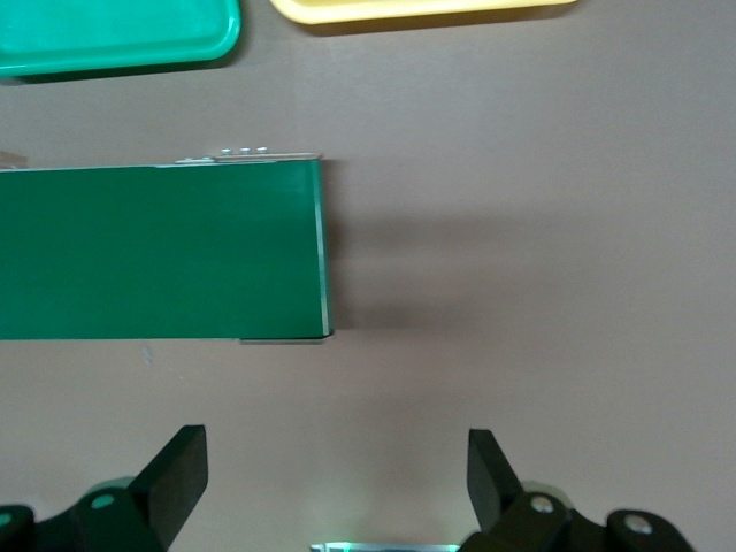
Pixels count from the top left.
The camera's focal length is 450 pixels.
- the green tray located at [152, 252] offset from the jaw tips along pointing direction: 21 cm
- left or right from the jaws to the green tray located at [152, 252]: left
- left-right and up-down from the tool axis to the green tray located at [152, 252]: left: 17 cm and up: 6 cm
